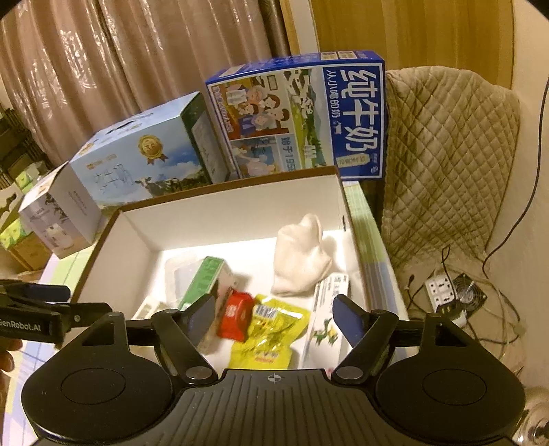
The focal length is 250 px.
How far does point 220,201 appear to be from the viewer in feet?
1.107

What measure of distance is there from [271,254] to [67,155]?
1732 millimetres

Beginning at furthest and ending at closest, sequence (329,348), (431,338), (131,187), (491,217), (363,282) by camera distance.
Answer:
(491,217), (131,187), (329,348), (363,282), (431,338)

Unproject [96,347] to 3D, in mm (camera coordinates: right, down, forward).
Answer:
(-53, 32, 58)

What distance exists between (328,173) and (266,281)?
165 mm

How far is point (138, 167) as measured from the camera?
0.387 m

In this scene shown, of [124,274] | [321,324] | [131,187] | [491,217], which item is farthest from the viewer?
[491,217]

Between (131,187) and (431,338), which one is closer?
(431,338)

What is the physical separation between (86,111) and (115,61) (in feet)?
1.269

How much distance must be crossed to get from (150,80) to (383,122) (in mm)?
1236

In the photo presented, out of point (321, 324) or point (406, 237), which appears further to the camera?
point (406, 237)

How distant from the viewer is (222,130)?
1.346 ft

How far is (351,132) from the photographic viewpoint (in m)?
0.373

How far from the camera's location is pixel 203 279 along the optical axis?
299mm

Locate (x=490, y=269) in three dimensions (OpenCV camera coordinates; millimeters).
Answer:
(632, 92, 549)

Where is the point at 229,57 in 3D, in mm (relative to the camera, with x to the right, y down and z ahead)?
(-210, -847, 971)

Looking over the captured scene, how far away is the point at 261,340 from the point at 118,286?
232 mm

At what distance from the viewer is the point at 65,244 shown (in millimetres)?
464

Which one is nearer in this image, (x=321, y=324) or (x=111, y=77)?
(x=321, y=324)

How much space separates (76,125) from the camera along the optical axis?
3.651ft

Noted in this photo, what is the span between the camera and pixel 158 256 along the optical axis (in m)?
0.421

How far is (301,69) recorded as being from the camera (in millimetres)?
309

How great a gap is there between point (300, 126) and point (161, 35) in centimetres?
106.6
